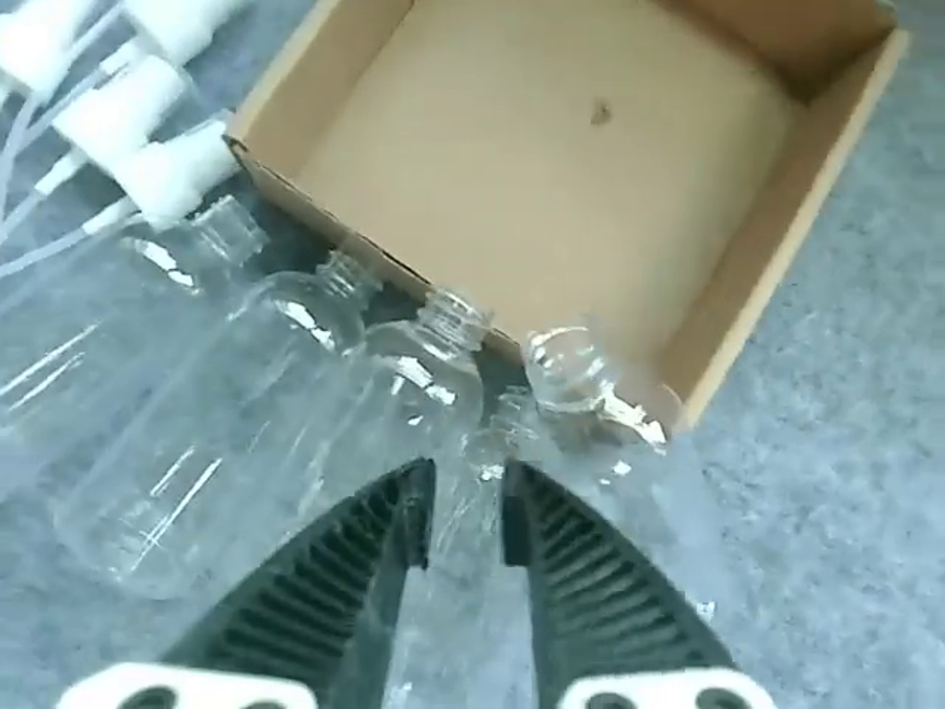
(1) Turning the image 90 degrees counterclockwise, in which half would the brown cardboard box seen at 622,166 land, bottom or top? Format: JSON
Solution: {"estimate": "top"}
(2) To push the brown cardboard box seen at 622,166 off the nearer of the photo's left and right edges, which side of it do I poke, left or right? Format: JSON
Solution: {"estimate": "left"}
